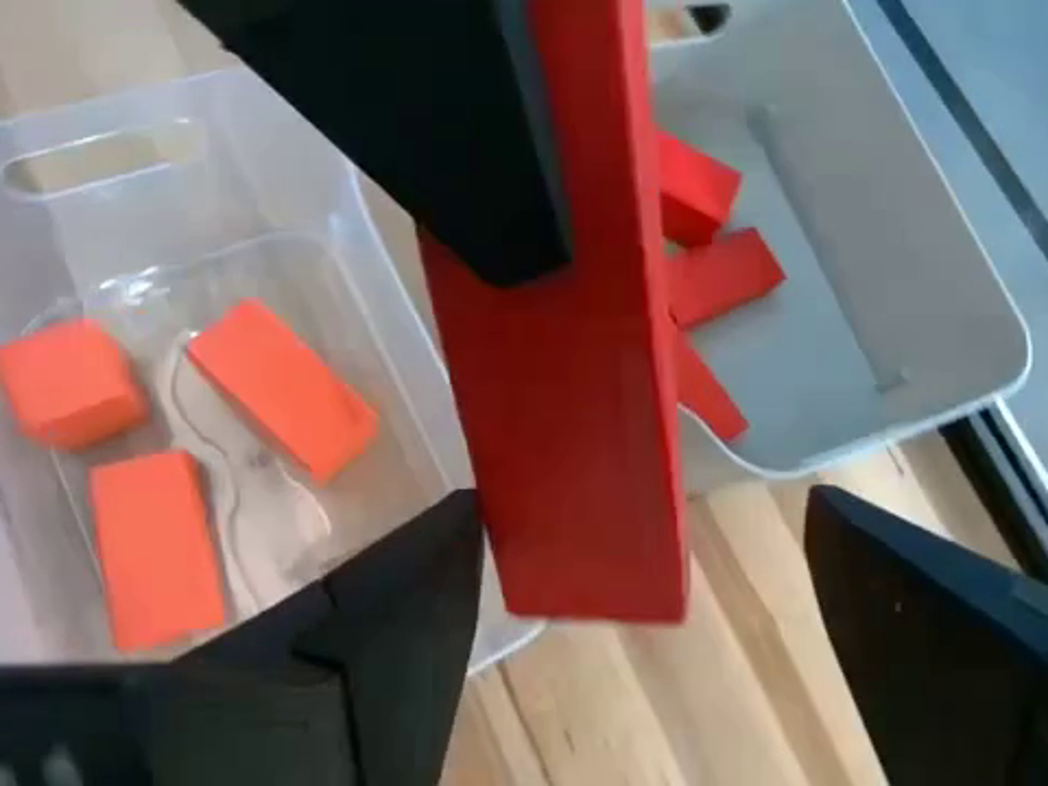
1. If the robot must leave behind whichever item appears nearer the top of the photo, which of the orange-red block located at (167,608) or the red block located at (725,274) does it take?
the orange-red block
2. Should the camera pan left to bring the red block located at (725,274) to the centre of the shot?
no
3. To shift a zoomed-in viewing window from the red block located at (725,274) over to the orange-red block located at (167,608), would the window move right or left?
left
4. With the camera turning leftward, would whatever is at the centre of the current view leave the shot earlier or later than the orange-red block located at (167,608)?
earlier
